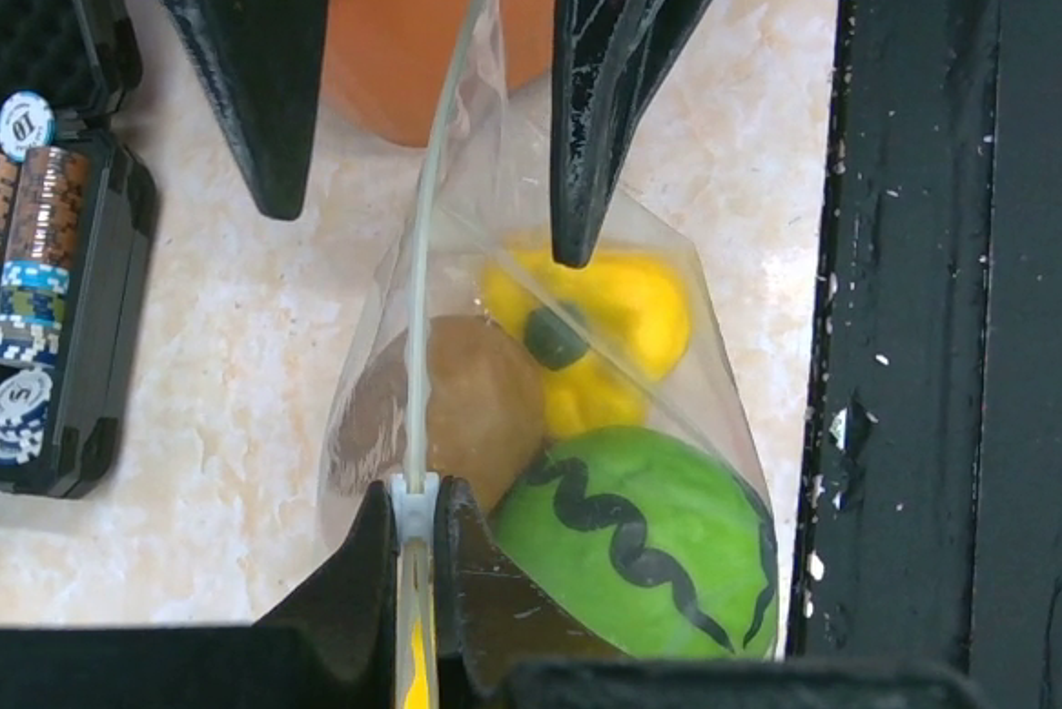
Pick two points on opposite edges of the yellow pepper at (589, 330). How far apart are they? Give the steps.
Real span ≈ 5.1 cm
Edges: (524, 344), (689, 311)
Span in pixels = sqrt((689 - 524)^2 + (344 - 311)^2) = 168 px
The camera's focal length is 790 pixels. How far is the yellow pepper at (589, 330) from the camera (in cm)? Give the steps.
Distance = focal length * real span / span in pixels = 790 * 5.1 / 168 = 24.0 cm
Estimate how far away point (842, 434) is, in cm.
34.5
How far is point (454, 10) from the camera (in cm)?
31.6
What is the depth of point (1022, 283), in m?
0.33
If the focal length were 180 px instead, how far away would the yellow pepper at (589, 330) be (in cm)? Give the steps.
Distance = focal length * real span / span in pixels = 180 * 5.1 / 168 = 5.5 cm
